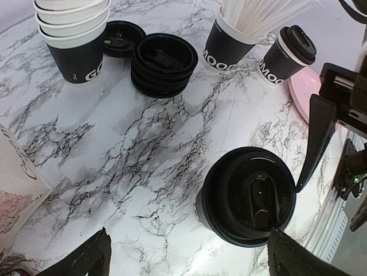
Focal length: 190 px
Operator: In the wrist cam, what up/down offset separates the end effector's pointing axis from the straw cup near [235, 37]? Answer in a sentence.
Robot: For the arm to point straight at the straw cup near [235, 37], its up/down shift in the gripper's own frame is 4.8 inches up.
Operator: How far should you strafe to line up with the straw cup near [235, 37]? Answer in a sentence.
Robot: The sideways correction needed to align the end effector with the straw cup near [235, 37] is 2.7 inches right.
